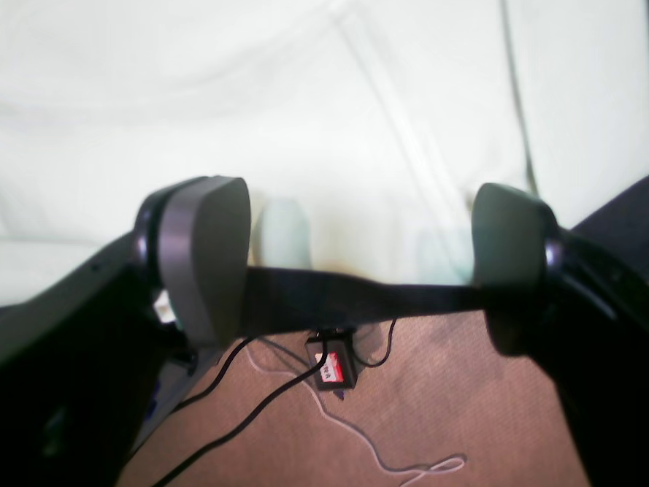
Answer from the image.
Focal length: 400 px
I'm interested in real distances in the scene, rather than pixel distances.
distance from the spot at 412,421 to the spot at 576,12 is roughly 1070 millimetres
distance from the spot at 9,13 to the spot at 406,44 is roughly 144 millimetres
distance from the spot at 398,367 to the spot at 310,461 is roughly 401 millimetres
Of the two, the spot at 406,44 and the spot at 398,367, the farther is the spot at 398,367.
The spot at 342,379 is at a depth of 940 millimetres.
